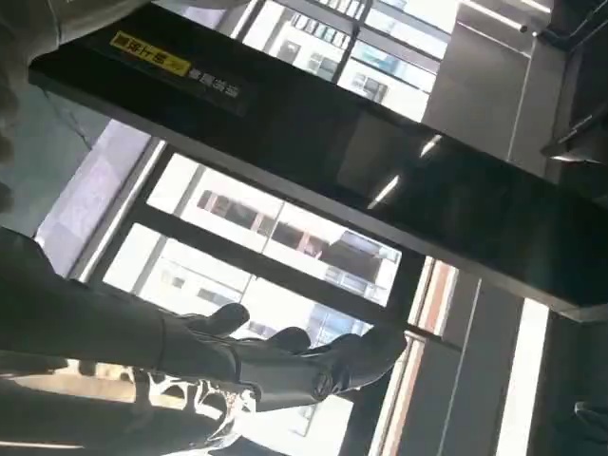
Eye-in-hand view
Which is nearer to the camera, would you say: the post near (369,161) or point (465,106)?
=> the post near (369,161)
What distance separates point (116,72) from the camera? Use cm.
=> about 45.5 centimeters
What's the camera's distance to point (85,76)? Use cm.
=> about 44.9 centimeters
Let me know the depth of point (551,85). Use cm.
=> about 301.7 centimeters
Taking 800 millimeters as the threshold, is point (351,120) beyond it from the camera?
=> no
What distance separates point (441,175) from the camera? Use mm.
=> about 478 millimeters
